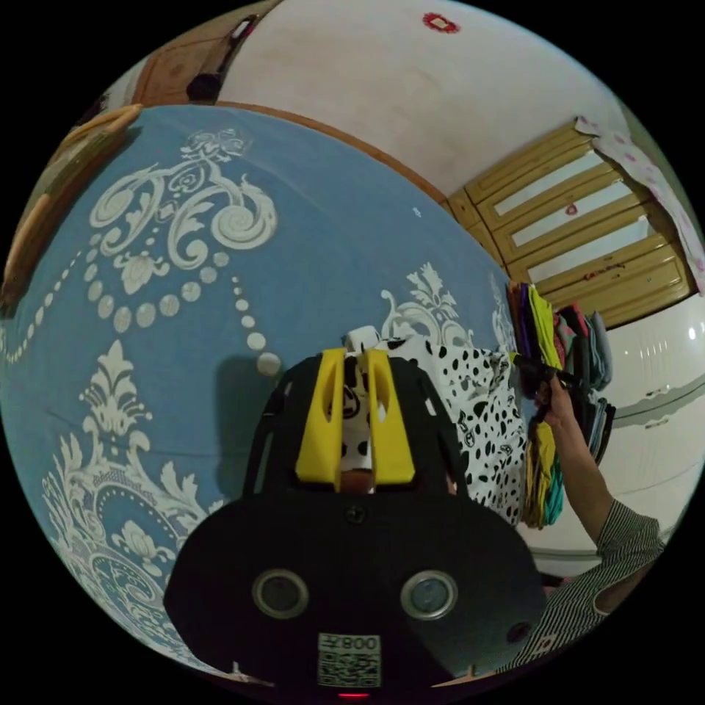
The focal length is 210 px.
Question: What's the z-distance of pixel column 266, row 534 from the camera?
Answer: 40 millimeters.

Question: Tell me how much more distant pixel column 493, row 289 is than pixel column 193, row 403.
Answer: 411 millimeters.

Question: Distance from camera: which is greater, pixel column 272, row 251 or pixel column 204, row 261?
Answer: Pixel column 272, row 251.

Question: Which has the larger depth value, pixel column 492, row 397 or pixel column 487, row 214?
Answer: Pixel column 487, row 214.

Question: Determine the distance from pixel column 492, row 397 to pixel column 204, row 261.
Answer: 481 millimeters.

